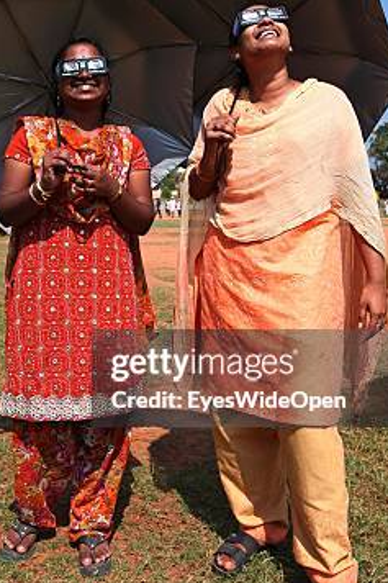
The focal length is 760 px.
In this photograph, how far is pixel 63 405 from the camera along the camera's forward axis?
306cm

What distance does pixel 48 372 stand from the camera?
3.05 metres

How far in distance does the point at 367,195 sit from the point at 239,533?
4.94 feet

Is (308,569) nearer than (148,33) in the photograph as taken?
Yes

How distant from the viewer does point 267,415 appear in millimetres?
2892

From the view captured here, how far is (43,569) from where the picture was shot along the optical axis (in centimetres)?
314

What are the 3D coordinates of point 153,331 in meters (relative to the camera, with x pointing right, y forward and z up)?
(-0.18, 3.43, -0.18)

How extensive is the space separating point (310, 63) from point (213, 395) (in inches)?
69.3

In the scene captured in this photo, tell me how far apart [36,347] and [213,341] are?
0.70 meters

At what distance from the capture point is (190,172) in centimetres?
308

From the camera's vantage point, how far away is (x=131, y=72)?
3.53 m

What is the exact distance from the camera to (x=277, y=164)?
2.80 m

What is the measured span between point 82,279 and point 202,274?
49 centimetres

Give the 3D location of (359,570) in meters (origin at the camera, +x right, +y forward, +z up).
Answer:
(0.65, 3.16, -1.09)

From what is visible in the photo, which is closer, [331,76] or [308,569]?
[308,569]

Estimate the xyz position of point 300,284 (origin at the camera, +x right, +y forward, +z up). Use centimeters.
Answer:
(38, 276, 3)

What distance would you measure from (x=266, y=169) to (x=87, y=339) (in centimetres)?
98

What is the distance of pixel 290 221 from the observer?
2.78m

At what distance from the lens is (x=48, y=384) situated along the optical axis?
120 inches

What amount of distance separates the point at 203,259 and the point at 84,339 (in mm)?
580

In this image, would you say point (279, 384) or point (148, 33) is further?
point (148, 33)
